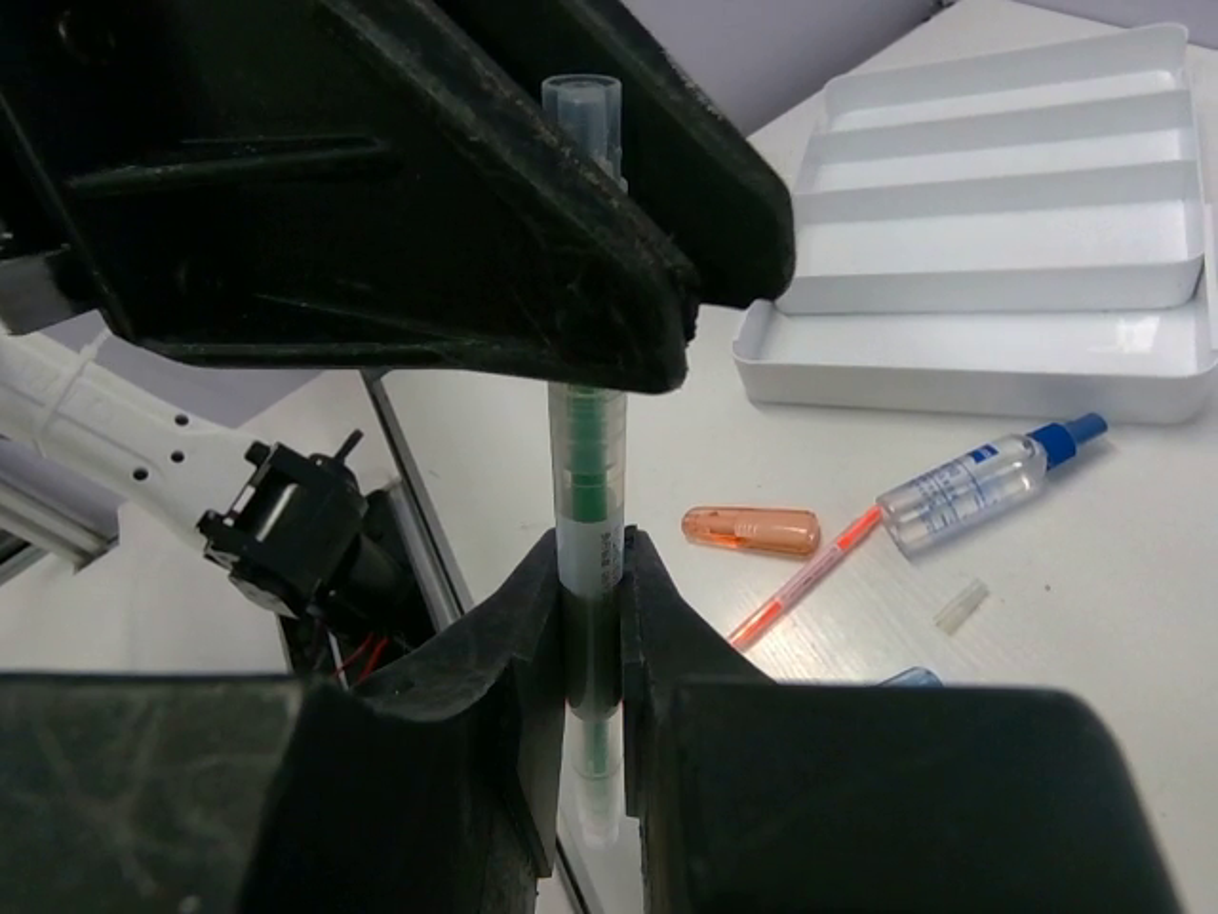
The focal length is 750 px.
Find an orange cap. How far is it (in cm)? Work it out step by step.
Location: (752, 528)
Edge pixels: (682, 528), (820, 535)
Span in pixels = √((820 - 682)² + (535 - 528)²) = 138 px
True span ≈ 8.6 cm
Distance = focal length · true span / span in pixels = 750 · 8.6 / 138 = 46.7 cm
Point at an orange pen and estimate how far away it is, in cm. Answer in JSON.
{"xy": [809, 568], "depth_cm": 42.8}
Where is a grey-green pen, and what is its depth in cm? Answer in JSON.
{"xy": [585, 478], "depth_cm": 10.2}
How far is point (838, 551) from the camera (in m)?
0.428
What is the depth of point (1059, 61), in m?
0.591
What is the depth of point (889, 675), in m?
0.384
